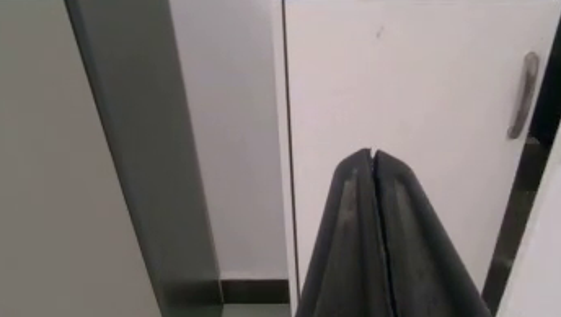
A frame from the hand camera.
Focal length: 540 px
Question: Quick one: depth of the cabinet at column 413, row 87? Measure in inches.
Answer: 20.6 in

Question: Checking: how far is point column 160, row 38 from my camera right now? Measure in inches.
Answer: 29.1 in

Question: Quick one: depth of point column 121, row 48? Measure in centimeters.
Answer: 59.3 cm

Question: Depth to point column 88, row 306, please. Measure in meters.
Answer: 0.757 m

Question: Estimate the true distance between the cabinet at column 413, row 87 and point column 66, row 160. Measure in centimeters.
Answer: 37.2 cm

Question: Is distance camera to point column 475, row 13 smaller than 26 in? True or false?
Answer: true

